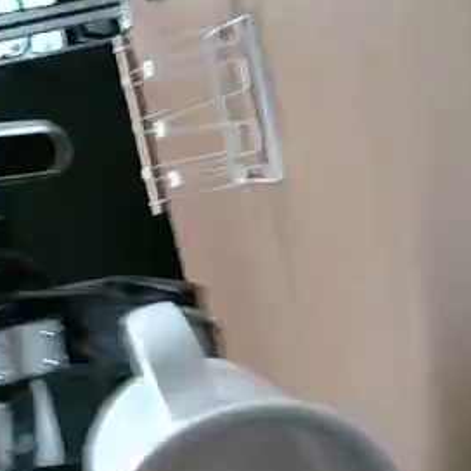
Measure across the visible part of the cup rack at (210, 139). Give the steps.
Actual size: about 26.1 cm
Opposite edges: (185, 35), (219, 189)
Size in the image = sqrt((219 - 185)^2 + (189 - 35)^2) = 158 px
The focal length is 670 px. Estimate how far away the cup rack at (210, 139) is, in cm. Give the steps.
Depth = focal length * actual size / size in the image = 670 * 26.1 / 158 = 110.7 cm
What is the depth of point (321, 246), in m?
0.91
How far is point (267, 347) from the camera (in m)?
1.18
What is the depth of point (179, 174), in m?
1.33
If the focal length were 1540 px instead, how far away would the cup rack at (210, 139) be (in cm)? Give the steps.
Depth = focal length * actual size / size in the image = 1540 * 26.1 / 158 = 254.4 cm
